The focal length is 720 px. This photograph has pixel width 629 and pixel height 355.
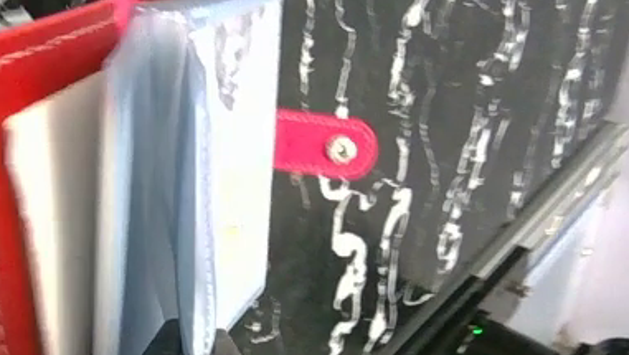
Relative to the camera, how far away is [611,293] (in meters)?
0.785

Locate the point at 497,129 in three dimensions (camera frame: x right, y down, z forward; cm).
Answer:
(10.5, -2.7, 44.5)

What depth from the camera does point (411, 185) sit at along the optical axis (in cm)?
37.4

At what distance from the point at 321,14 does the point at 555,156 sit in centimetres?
35.5

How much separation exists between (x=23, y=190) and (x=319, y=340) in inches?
10.86

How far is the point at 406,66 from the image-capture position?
325 millimetres

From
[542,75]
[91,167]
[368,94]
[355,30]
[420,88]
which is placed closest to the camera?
[91,167]

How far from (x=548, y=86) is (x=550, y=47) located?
0.110 feet

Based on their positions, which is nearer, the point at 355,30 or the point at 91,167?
the point at 91,167

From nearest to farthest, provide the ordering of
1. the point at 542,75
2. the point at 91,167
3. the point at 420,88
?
1. the point at 91,167
2. the point at 420,88
3. the point at 542,75

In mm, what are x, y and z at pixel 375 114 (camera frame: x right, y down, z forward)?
(24, -26, 317)

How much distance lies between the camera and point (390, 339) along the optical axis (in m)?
0.427

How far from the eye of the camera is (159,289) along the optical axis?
11.4 cm

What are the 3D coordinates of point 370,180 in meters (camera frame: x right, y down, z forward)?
(0.024, 0.002, 0.335)

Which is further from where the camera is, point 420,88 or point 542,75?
point 542,75

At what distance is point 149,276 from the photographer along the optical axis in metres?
0.112

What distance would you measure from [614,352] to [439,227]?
0.500 ft

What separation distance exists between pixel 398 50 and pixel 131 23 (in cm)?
21.4

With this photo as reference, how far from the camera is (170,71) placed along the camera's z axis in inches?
4.29

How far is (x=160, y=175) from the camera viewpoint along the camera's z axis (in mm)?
110

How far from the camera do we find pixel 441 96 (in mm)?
365
